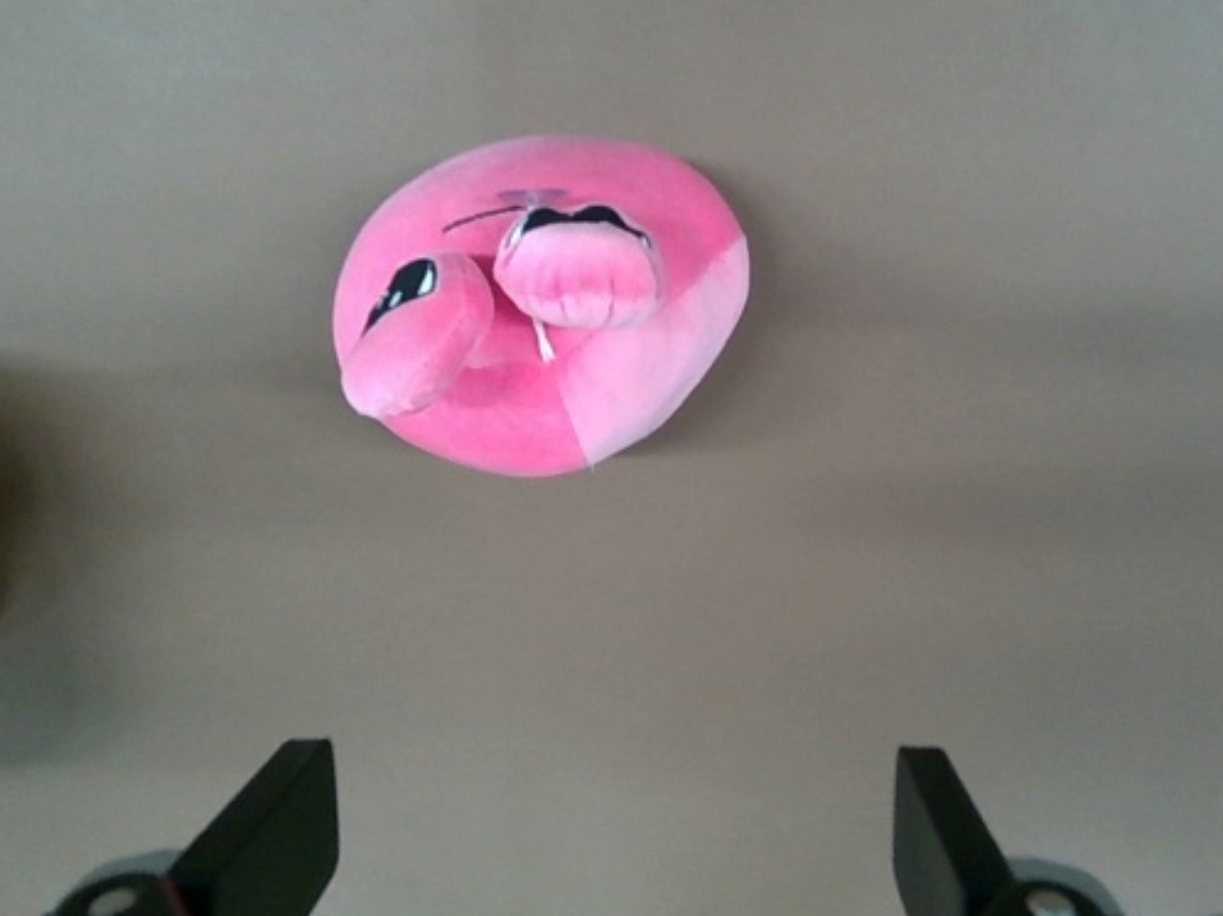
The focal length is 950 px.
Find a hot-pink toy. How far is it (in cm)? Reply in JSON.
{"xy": [543, 293], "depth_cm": 30.1}
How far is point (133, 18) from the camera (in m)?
0.45
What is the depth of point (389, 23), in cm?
45.3
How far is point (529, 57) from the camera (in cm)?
45.7
